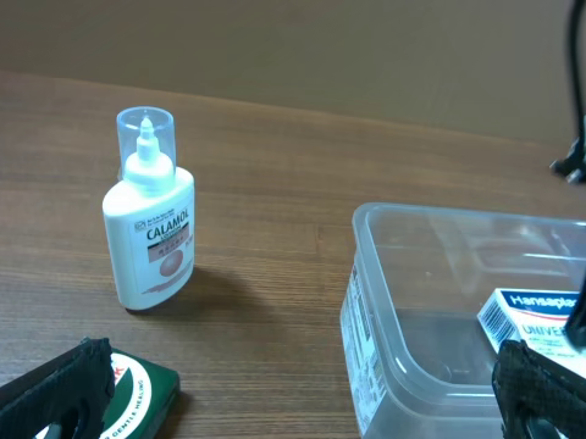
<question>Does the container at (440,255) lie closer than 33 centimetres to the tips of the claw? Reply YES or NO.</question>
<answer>YES</answer>
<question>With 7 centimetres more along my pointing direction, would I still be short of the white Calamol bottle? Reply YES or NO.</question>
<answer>YES</answer>
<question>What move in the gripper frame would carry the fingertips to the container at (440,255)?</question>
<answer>9.5 centimetres right, then 7.3 centimetres down, then 17.0 centimetres forward</answer>
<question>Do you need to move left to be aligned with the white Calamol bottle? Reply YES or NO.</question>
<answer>YES</answer>
